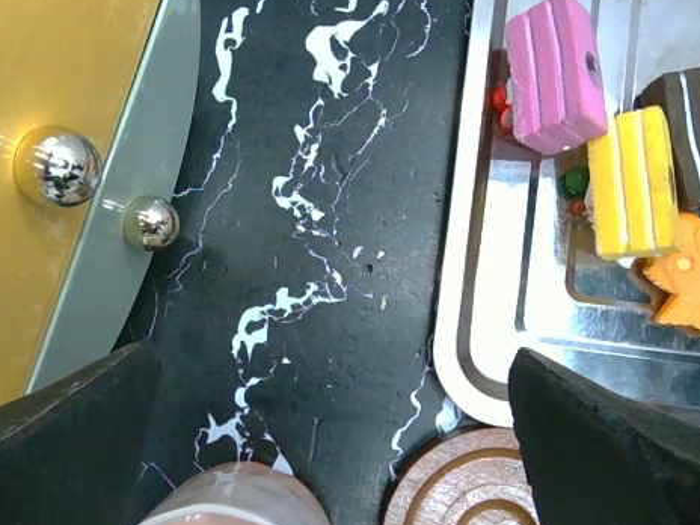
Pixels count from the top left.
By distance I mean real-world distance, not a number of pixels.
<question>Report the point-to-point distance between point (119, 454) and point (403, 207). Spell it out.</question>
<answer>twenty-one centimetres</answer>
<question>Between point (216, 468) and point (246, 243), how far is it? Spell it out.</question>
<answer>eleven centimetres</answer>
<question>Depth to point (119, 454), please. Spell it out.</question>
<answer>twelve centimetres</answer>
